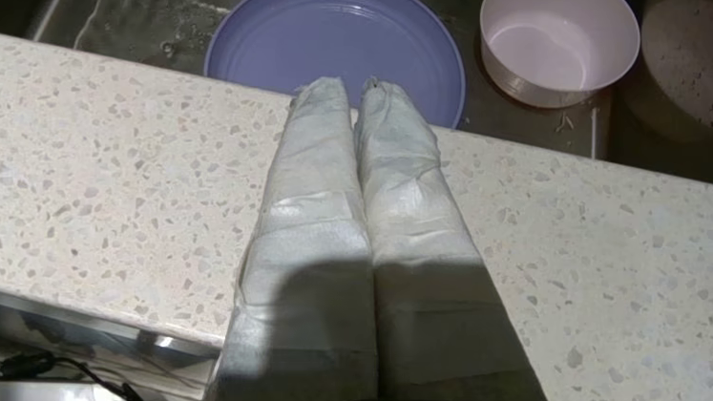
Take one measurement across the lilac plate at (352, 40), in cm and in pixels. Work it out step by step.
True span ≈ 19.0 cm
Edges: (228, 14), (461, 63)
Span in pixels = √((461 - 228)² + (63 - 14)²) = 238 px
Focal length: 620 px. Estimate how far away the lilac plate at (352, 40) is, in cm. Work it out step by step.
Depth = focal length · true span / span in pixels = 620 · 19.0 / 238 = 49.5 cm
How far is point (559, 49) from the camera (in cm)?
50.6
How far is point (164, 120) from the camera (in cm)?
23.4
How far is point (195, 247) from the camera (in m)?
0.21
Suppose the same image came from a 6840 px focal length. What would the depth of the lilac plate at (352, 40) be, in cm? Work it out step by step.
Depth = focal length · true span / span in pixels = 6840 · 19.0 / 238 = 546.1 cm
